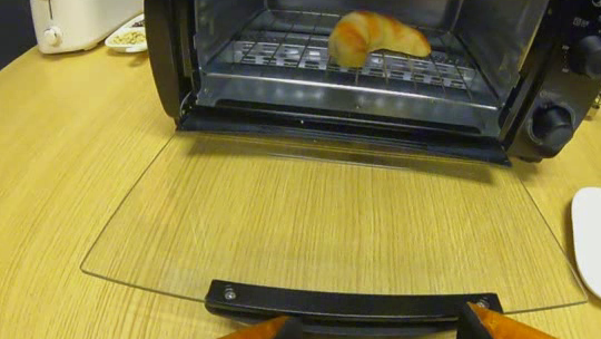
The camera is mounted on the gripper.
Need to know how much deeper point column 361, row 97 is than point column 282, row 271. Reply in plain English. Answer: My estimate is 7.1 cm.
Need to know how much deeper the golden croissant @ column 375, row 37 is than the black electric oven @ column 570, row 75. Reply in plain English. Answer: My estimate is 8.7 cm.
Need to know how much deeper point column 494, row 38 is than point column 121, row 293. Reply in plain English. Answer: My estimate is 7.4 cm.
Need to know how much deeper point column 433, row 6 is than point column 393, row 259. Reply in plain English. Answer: My estimate is 14.6 cm.
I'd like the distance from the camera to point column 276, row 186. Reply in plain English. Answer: 24.6 cm, roughly.
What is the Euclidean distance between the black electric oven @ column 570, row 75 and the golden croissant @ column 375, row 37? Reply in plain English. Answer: Roughly 16.3 cm in a straight line.
